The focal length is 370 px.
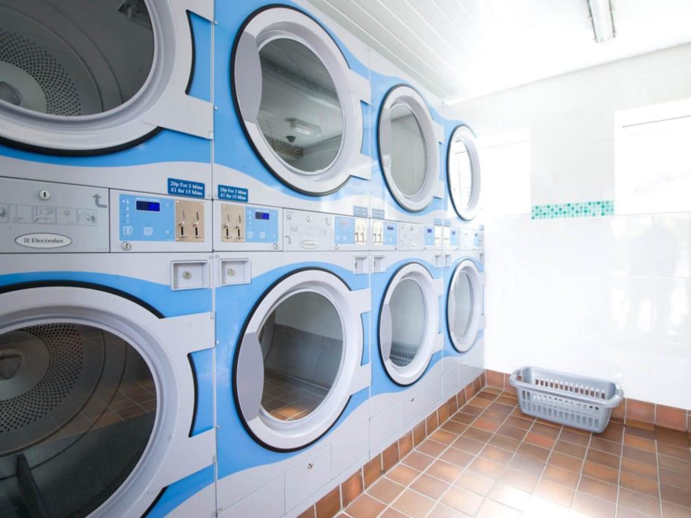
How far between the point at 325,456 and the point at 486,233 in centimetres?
233

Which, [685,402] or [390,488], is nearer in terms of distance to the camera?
[390,488]

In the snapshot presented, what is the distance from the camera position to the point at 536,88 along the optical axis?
2.94 m

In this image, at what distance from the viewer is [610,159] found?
2.66 m

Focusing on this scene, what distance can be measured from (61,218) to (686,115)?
3.51m

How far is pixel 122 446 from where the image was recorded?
1.01 meters

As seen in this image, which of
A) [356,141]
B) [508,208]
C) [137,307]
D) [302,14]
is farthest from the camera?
[508,208]

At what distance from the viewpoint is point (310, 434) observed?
1489 millimetres

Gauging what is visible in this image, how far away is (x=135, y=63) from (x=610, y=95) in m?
3.05

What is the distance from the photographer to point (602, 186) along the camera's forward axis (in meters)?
2.68

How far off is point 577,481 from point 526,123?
2517mm

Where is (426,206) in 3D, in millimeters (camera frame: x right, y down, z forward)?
(505, -333, 2307)

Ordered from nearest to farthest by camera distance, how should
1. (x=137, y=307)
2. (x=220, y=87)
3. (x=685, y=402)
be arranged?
(x=137, y=307)
(x=220, y=87)
(x=685, y=402)

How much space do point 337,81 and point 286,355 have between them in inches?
49.3

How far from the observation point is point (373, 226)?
6.11 feet

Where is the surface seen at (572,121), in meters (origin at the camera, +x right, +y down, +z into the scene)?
(1.71, -1.04, 2.79)

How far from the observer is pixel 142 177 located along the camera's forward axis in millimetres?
1009

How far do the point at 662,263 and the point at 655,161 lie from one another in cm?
71

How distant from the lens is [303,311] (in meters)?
1.66

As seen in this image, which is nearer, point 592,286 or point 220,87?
point 220,87

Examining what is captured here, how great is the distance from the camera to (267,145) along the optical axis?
1334mm

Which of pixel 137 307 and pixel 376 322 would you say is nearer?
pixel 137 307

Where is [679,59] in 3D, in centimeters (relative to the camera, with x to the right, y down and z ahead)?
(219, -131, 244)
